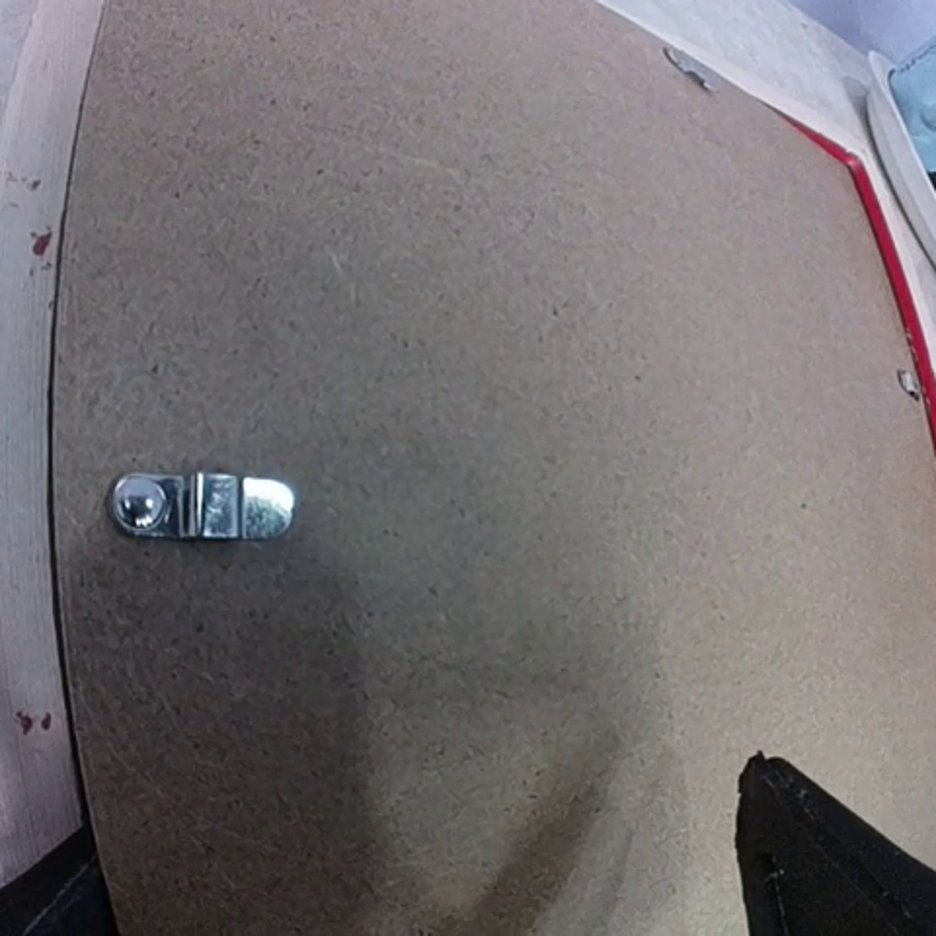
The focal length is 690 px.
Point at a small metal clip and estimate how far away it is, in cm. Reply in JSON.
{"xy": [201, 506], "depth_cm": 10.3}
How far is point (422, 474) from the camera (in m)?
0.125
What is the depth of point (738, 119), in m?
0.223
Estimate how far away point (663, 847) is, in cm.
13.1
